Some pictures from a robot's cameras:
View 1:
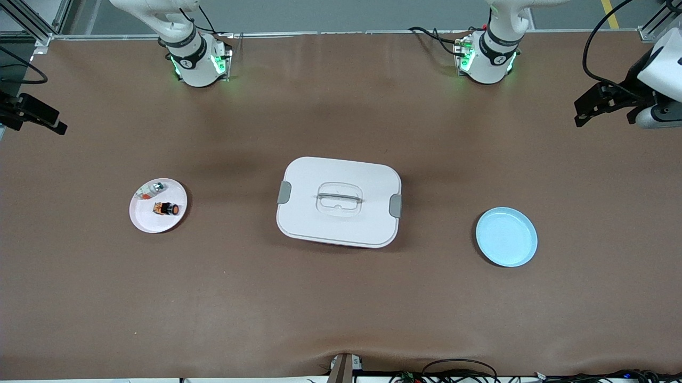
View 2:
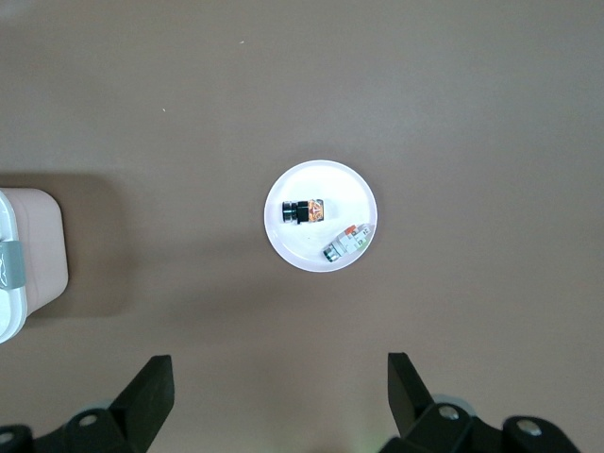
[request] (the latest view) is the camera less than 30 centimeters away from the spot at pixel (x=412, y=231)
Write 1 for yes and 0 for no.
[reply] 0
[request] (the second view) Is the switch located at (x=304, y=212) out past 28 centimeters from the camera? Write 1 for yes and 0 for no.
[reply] 1
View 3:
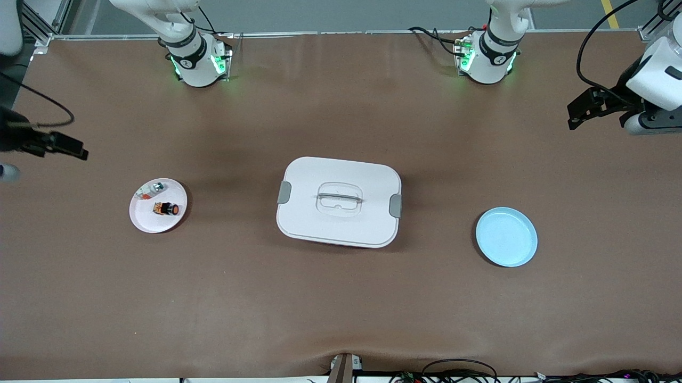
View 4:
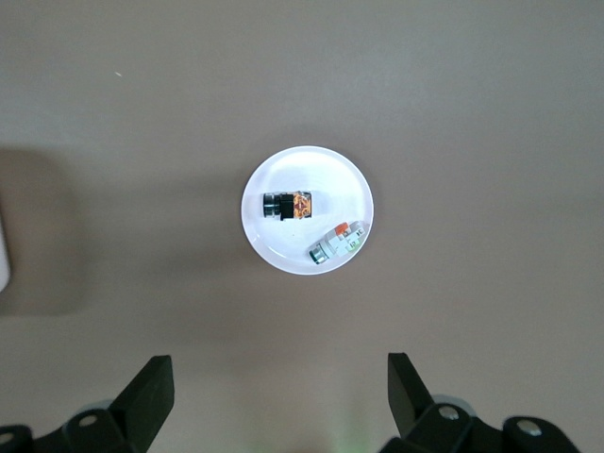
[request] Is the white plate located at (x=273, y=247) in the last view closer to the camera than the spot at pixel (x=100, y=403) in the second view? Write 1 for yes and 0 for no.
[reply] 1
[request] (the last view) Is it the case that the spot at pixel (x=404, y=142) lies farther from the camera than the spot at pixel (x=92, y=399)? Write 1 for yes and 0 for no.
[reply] 0
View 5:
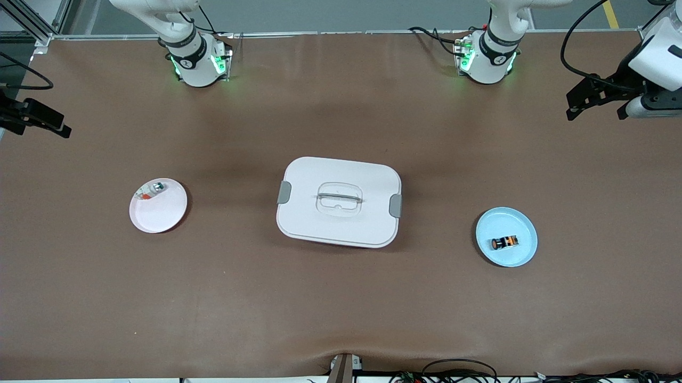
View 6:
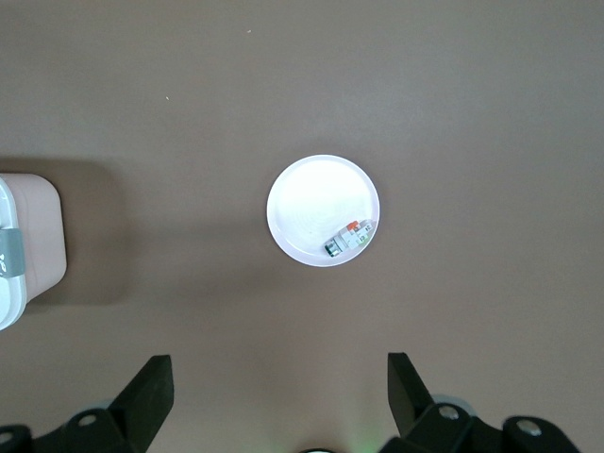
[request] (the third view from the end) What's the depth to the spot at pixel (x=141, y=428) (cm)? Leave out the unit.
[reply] 12.1
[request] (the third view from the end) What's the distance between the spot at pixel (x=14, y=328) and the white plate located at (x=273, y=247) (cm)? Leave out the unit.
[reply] 44.2
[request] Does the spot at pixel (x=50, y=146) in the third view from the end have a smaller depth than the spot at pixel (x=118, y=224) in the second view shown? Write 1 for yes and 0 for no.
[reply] 1
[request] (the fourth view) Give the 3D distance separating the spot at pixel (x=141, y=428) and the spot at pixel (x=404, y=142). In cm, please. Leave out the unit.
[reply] 47.1
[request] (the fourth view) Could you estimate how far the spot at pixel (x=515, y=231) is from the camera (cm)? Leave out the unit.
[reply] 54.1
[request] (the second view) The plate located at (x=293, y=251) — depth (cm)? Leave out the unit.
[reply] 62.1
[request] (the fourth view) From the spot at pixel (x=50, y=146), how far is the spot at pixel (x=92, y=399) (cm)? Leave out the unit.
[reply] 42.0
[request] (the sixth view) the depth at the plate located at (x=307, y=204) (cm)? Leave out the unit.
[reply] 61.0
